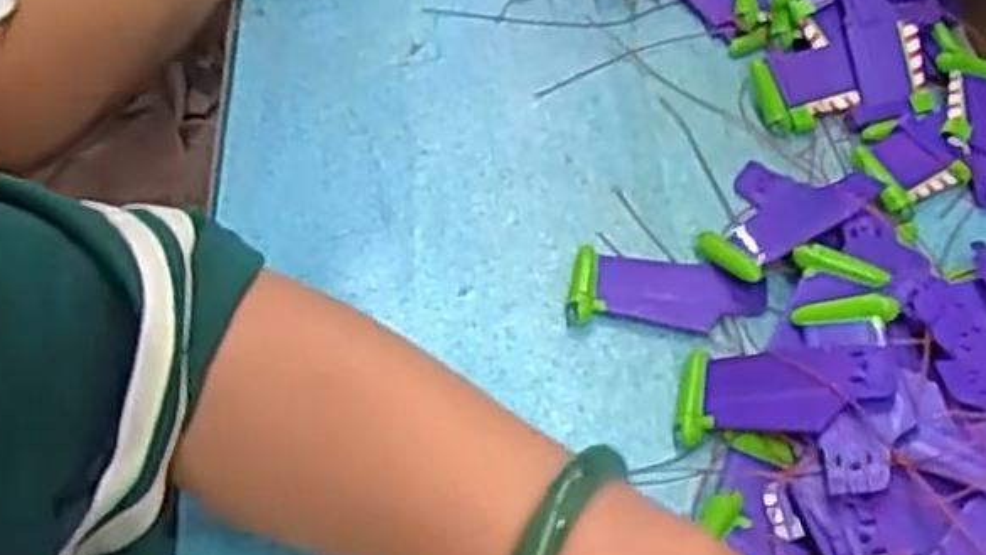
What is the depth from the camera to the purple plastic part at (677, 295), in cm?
49.4
